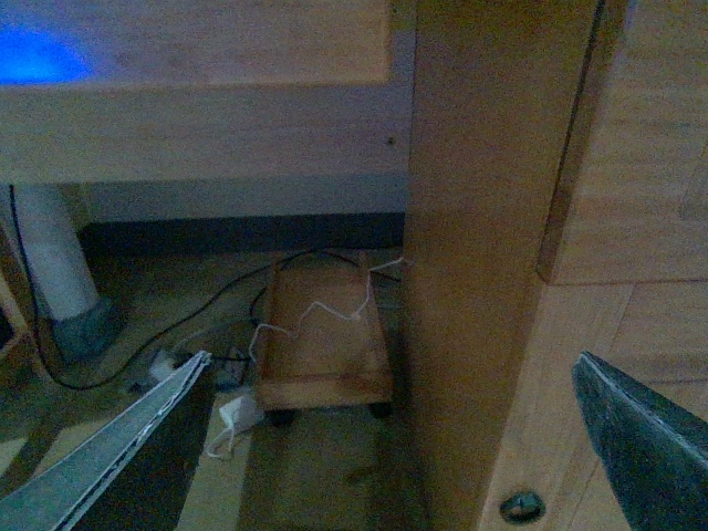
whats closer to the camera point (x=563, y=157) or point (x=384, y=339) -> point (x=563, y=157)
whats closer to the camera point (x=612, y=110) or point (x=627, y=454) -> point (x=627, y=454)
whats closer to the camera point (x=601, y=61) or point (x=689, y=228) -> point (x=601, y=61)
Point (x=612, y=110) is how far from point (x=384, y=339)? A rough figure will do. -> roughly 69 centimeters
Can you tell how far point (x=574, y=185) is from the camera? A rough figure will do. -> roughly 26 centimeters
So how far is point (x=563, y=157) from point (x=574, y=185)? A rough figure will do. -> roughly 2 centimeters
